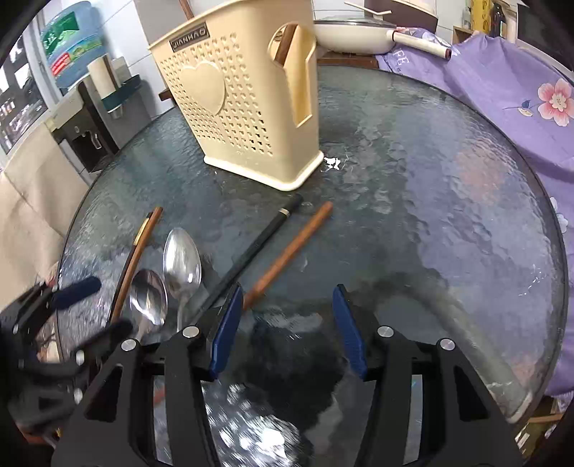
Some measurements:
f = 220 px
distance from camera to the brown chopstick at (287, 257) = 15 cm
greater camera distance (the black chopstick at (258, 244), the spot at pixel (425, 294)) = the black chopstick at (258, 244)
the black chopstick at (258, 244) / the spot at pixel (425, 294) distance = 13 cm
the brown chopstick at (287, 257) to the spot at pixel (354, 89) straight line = 34 cm
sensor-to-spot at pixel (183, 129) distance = 33 cm
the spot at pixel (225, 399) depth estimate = 11 cm
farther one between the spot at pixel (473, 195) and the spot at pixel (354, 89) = the spot at pixel (354, 89)
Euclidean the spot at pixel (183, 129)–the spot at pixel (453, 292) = 43 cm
